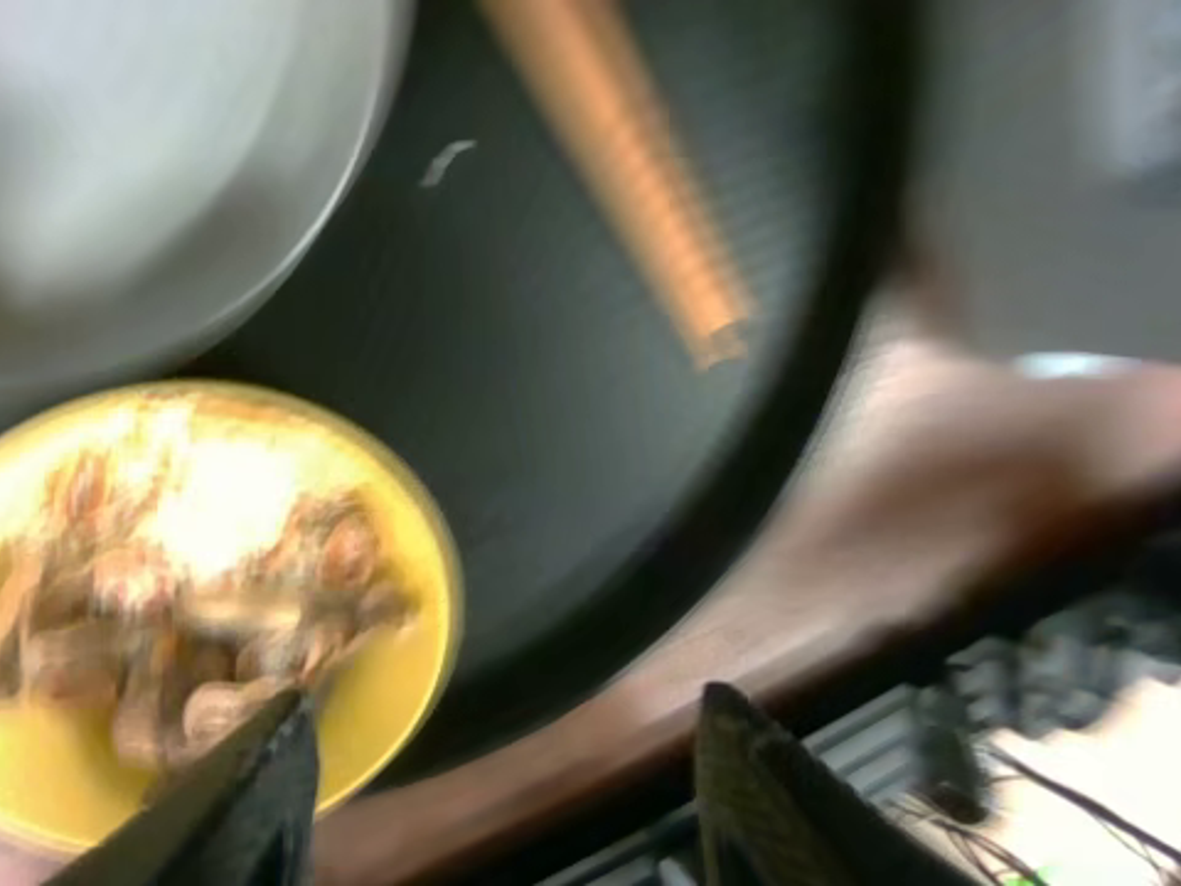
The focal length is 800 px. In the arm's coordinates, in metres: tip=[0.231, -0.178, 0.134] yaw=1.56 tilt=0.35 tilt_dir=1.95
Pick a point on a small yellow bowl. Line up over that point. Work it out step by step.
Small yellow bowl: at (23, 764)
Spot straight below the gripper: (346, 406)
Gap right in the picture ≈ -0.086 m
Gap up in the picture ≈ -0.071 m
Picture right, in the arm's axes = (cos(yaw), sin(yaw)) = (cos(1.56), sin(1.56)) = (0.011, 1.000)
Picture up, in the arm's axes = (-sin(yaw), cos(yaw)) = (-1.000, 0.011)
Move = gap right × picture right + gap up × picture up = -0.086 × (0.011, 1.000) + (-0.071) × (-1.000, 0.011) = (0.070, -0.087) m
Goal = tip + move = (0.231, -0.178) + (0.070, -0.087) = (0.301, -0.265) m
Length of the move = √(0.070² + (-0.087)²) = 0.112 m
Lined up before the move (within 0.02 m)? 0.112 ≥ 0.02, so no
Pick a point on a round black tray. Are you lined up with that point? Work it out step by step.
Round black tray: at (466, 321)
Spot straight below the gripper: (346, 406)
Gap right in the picture ≈ 0.035 m
Gap up in the picture ≈ 0.023 m
Picture right, in the arm's axes = (cos(yaw), sin(yaw)) = (cos(1.56), sin(1.56)) = (0.011, 1.000)
Picture up, in the arm's axes = (-sin(yaw), cos(yaw)) = (-1.000, 0.011)
Move = gap right × picture right + gap up × picture up = 0.035 × (0.011, 1.000) + 0.023 × (-1.000, 0.011) = (-0.023, 0.035) m
Goal = tip + move = (0.231, -0.178) + (-0.023, 0.035) = (0.208, -0.143) m
Length of the move = √((-0.023)² + 0.035²) = 0.042 m
Lined up (within 0.02 m)? 0.042 ≥ 0.02, so no
